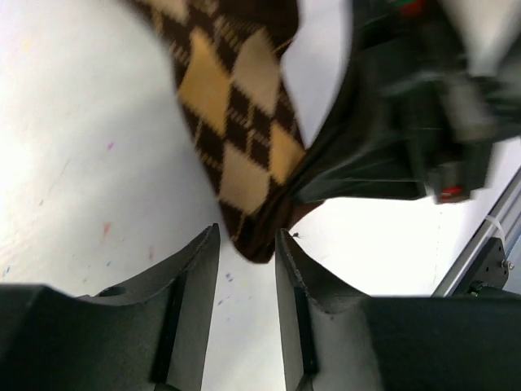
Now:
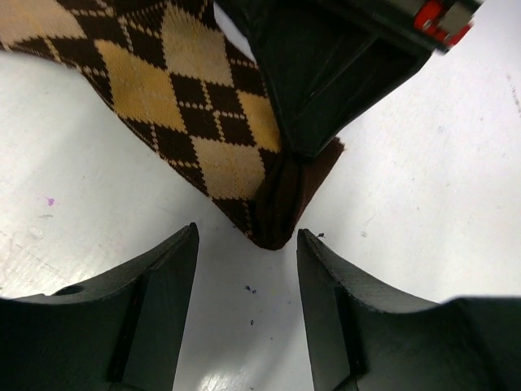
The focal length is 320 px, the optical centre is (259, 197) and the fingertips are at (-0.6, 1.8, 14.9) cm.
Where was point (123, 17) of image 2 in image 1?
[219, 22]
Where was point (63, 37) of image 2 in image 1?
[167, 15]
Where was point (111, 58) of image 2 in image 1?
[197, 53]
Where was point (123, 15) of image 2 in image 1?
[219, 20]
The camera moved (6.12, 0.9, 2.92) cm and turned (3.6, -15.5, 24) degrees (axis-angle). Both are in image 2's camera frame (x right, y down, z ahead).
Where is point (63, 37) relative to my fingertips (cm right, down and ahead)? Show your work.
In image 1: (167, 15)
Lens distortion: small
With the camera's turn undone = (167, 15) rotated by (-3.6, 15.5, -24) degrees = (200, 82)
Parallax in x = 200 - 63 = 137 px
Pixels from centre = 200 - 259 = -59 px
Depth = (focal length * move right - pixels from centre * move ahead) / parallax = (320 * 6.12 - (-59) * 2.92) / 137 = (1958.4 - (-172.28)) / 137 = 2130.68 / 137 = 15.6 cm
Right of the camera ≈ -9.7 cm
Down from the camera ≈ -8.0 cm
From the fingertips = (right, down, depth) - fingertips = (-9.7, -8.0, 15.6) - (-0.6, 1.8, 14.9) = (-9.1, -9.8, 0.7) cm
Would closing now pinch that exact spot? no
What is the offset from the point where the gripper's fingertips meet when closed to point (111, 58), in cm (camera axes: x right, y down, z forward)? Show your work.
In image 1: (197, 53)
Lens distortion: small
With the camera's turn undone = (197, 53) rotated by (-3.6, 15.5, -24) degrees = (236, 99)
Parallax in x = 236 - 111 = 125 px
Pixels from centre = 236 - 259 = -23 px
Depth = (focal length * move right - pixels from centre * move ahead) / parallax = (320 * 6.12 - (-23) * 2.92) / 125 = (1958.4 - (-67.16)) / 125 = 2025.56 / 125 = 16.2 cm
Right of the camera = (x - centre x) * depth / focal length = (111 - 259) * 16.2 / 320 = -7.5 cm
Down from the camera = (y - centre y) * depth / focal length = (58 - 197) * 16.2 / 320 = -7.0 cm
From the fingertips = (right, down, depth) - fingertips = (-7.5, -7.0, 16.2) - (-0.6, 1.8, 14.9) = (-6.9, -8.8, 1.3) cm
Would closing now pinch that exact spot? no
